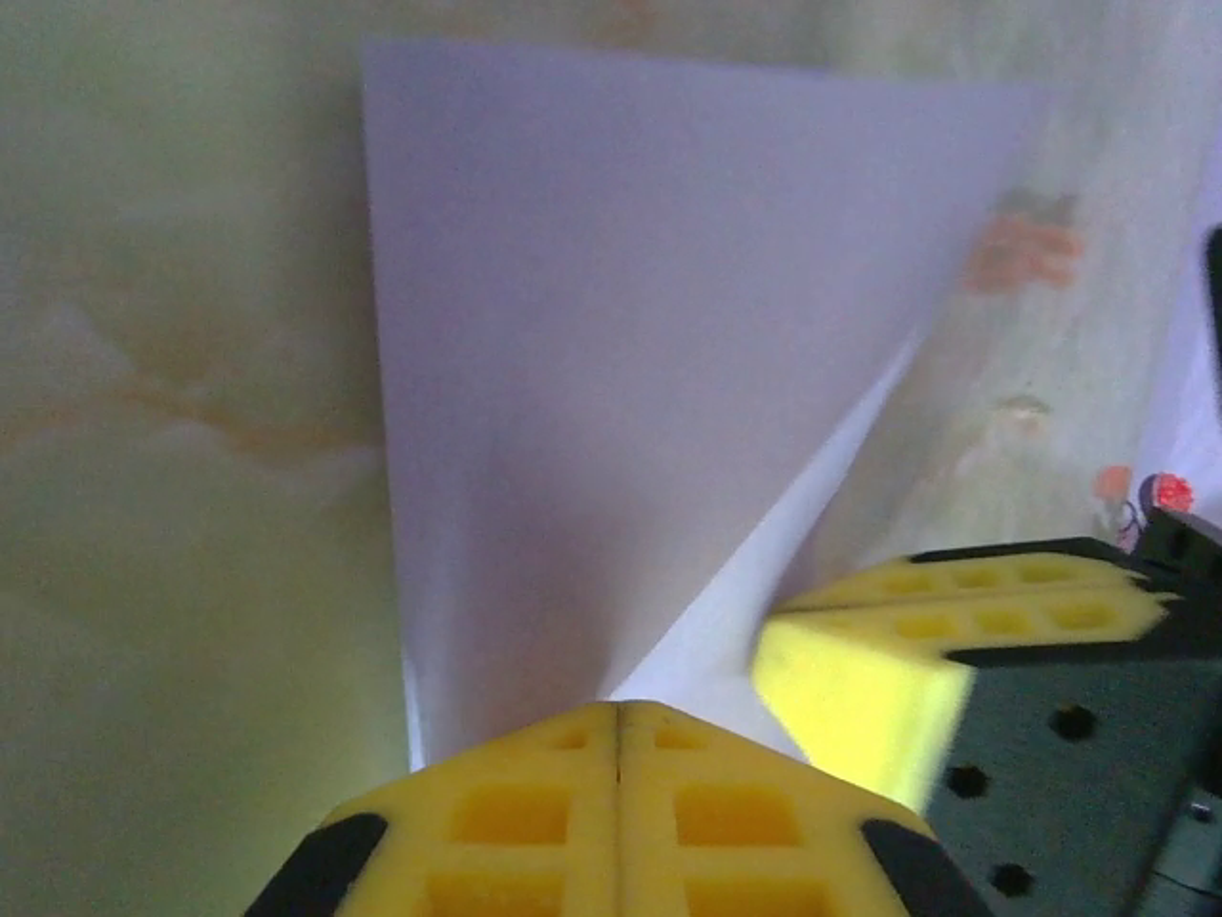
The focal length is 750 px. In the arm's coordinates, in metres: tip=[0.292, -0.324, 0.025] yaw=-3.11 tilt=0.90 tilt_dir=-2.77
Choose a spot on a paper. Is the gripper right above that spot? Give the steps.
Paper: at (652, 268)
Going straight down, the gripper lands at: (561, 665)
Offset right in the image: about 0.017 m
Offset up in the image: about 0.052 m
Image right, in the arm's axes = (cos(yaw), sin(yaw)) = (cos(-3.11), sin(-3.11)) = (-1.000, -0.032)
Image up, in the arm's axes = (-sin(yaw), cos(yaw)) = (0.032, -1.000)
Move = offset right * image right + offset up * image up = 0.017 * (-1.000, -0.032) + 0.052 * (0.032, -1.000) = (-0.015, -0.053) m
Target = tip + move = (0.292, -0.324) + (-0.015, -0.053) = (0.277, -0.377) m
Length of the move = sqrt((-0.015)^2 + (-0.053)^2) = 0.055 m
Lined up (within 0.02 m)? 0.055 >= 0.02, so no
